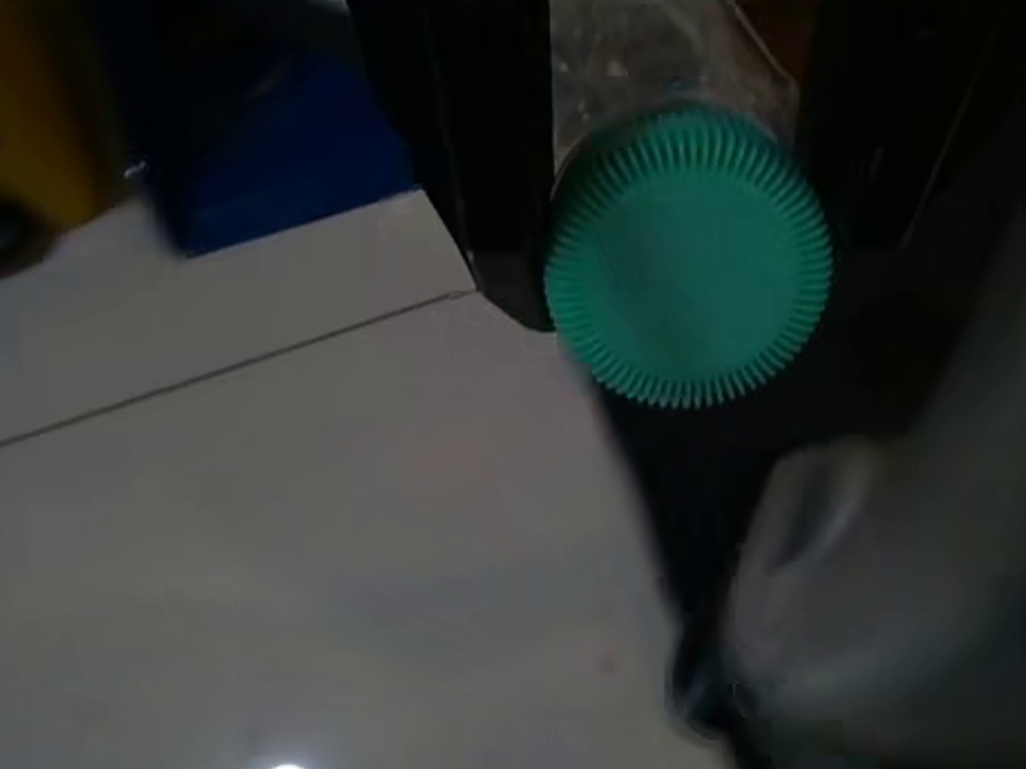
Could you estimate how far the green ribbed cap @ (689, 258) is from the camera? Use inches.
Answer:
The green ribbed cap @ (689, 258) sits about 3.7 in away.
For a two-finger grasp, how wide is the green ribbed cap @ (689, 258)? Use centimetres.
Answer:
About 2.9 cm.
